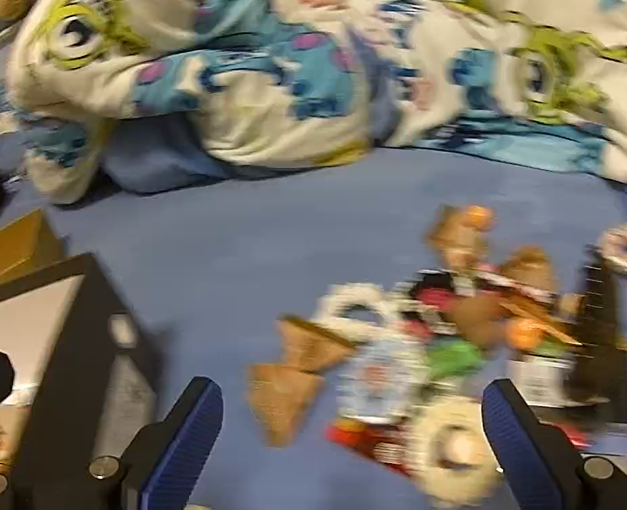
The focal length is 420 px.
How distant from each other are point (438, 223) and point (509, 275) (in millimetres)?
85

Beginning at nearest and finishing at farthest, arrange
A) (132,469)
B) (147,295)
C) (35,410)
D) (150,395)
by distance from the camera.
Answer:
(132,469) → (35,410) → (150,395) → (147,295)

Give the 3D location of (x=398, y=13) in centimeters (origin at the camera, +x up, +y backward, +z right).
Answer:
(35.6, -53.1, 11.7)

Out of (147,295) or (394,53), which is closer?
(147,295)

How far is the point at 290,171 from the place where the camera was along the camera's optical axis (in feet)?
1.936

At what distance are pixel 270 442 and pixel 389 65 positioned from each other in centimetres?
47.7

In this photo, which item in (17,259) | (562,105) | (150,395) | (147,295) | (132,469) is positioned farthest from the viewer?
(17,259)

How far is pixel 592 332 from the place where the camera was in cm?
22.7

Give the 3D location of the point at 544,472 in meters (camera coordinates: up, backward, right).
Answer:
(-0.044, -0.067, 0.046)

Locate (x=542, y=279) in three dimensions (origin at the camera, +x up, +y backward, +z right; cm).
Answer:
(-1.9, -29.5, 18.0)

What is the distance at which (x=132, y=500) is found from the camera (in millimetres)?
65

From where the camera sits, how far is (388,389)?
242 millimetres

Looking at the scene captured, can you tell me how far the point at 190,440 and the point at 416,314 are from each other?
24.2 centimetres

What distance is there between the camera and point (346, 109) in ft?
1.746

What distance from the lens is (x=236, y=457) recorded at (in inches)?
10.27

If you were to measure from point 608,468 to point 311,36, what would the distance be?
578 mm

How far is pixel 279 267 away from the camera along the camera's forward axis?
0.420 meters

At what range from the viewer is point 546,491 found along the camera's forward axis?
64 mm

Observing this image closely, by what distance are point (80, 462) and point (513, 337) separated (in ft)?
0.973

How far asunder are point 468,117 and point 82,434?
56.9 centimetres

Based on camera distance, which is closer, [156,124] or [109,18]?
[109,18]

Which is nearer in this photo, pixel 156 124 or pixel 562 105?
pixel 562 105

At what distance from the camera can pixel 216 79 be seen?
49.2cm
